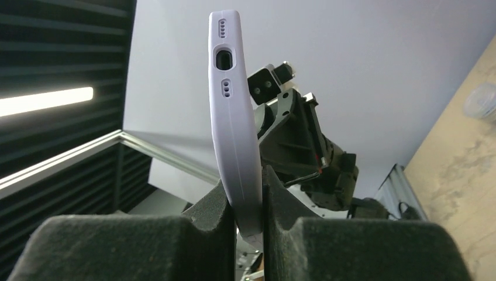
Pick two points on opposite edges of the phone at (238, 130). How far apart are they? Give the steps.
True size ≈ 1.4 cm
Edge pixels: (212, 134), (255, 128)
Size in the image = √((255 − 212)² + (134 − 128)²) = 43 px
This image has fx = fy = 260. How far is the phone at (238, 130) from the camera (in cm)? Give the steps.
Depth = focal length × true size / size in the image = 260 × 1.4 / 43 = 8.5 cm
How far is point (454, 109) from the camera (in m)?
0.562
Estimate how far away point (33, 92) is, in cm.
197.8
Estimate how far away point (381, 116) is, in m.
0.689
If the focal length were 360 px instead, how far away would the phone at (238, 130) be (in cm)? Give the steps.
Depth = focal length × true size / size in the image = 360 × 1.4 / 43 = 11.7 cm
